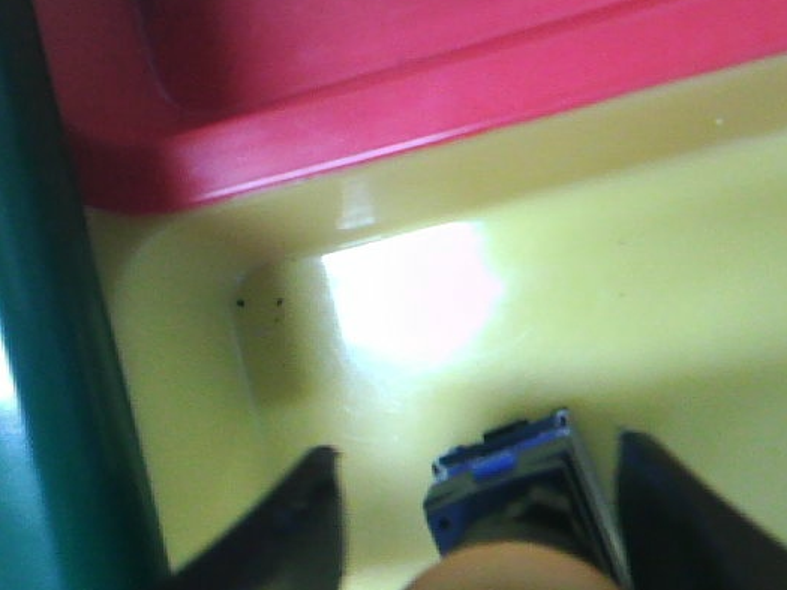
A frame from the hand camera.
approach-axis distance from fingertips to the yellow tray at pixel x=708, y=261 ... 5.7 centimetres
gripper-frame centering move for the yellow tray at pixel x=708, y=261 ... 5.1 centimetres right, then 2.1 centimetres up
